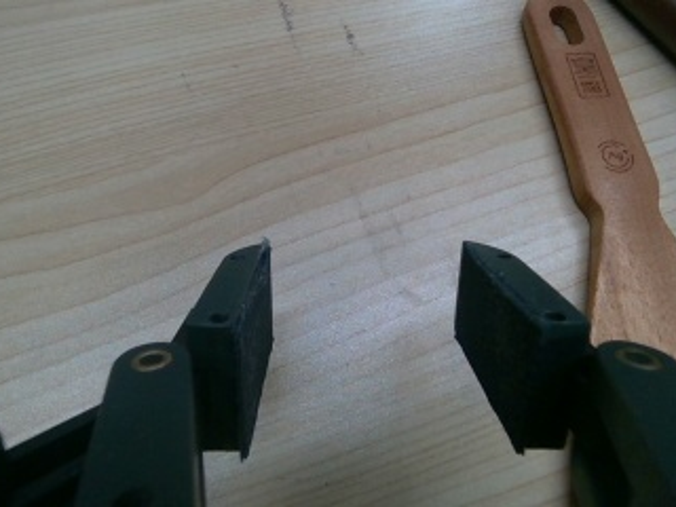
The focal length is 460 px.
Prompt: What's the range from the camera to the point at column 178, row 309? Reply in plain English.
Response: The camera sees the point at column 178, row 309 at a depth of 13.2 cm.

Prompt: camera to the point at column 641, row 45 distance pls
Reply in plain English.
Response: Seen from the camera, the point at column 641, row 45 lies at a depth of 18.1 cm.

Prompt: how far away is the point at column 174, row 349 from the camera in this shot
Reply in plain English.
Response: The distance between the lens and the point at column 174, row 349 is 7.0 cm.

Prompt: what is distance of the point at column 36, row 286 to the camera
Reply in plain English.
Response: From the lens, the point at column 36, row 286 is about 13.2 cm away.

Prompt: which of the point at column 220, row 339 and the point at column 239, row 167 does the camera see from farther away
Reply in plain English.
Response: Between the point at column 220, row 339 and the point at column 239, row 167, the more distant from the lens is the point at column 239, row 167.

